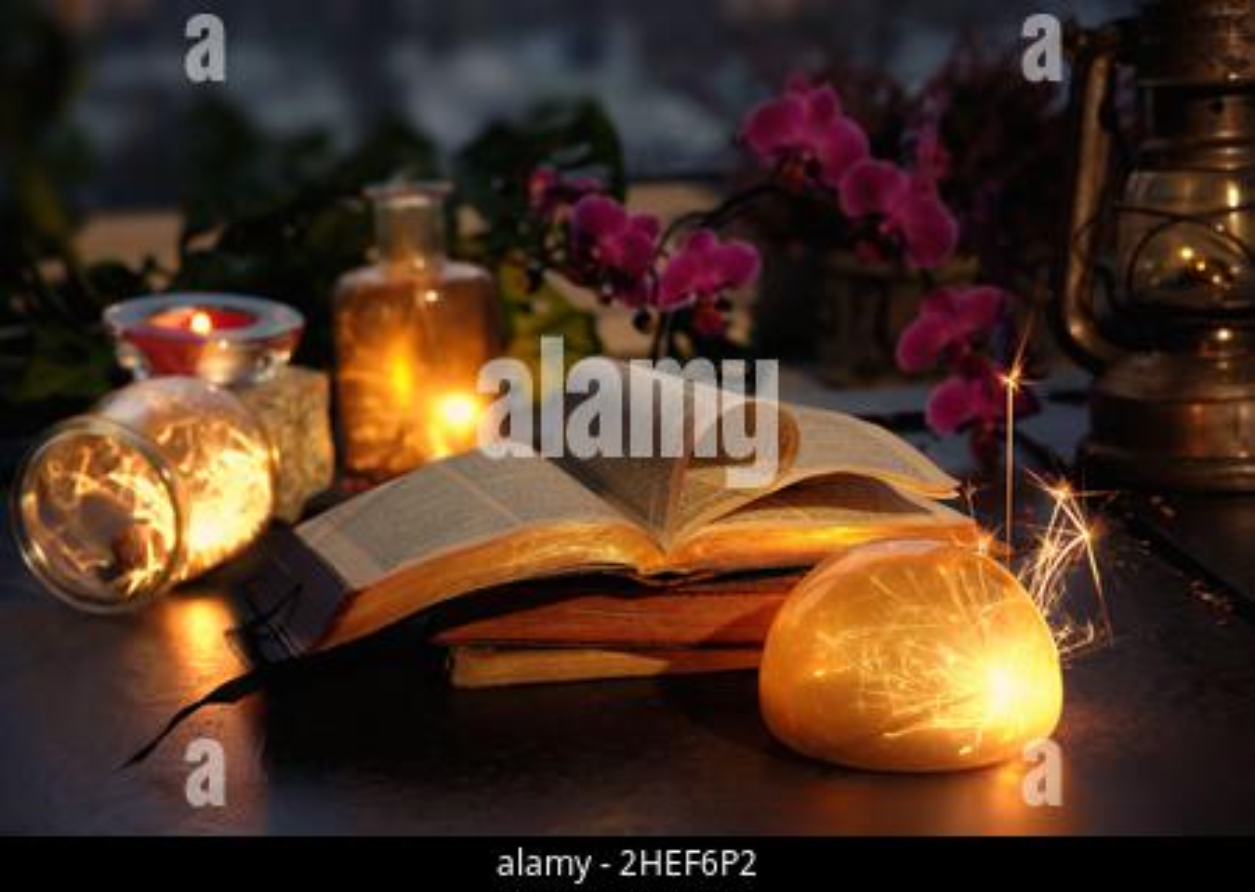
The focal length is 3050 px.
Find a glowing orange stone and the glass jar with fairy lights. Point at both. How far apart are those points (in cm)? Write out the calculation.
Glowing orange stone: at (910, 662), depth ≈ 105.5 cm
Glass jar with fairy lights: at (143, 491), depth ≈ 126.1 cm
Gap in the image plane ≈ 30.3 cm
Depth gap = 126.1 - 105.5 = 20.6 cm
Distance = √(gap in the image plane² + depth gap²) = √(30.3² + 20.6²) = 36.6 cm
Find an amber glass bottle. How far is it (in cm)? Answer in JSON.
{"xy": [411, 341], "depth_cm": 148.0}
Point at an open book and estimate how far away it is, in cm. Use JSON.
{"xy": [620, 519], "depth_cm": 115.6}
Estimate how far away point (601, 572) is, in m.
1.154
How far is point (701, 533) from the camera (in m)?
1.152
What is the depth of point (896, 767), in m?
1.062
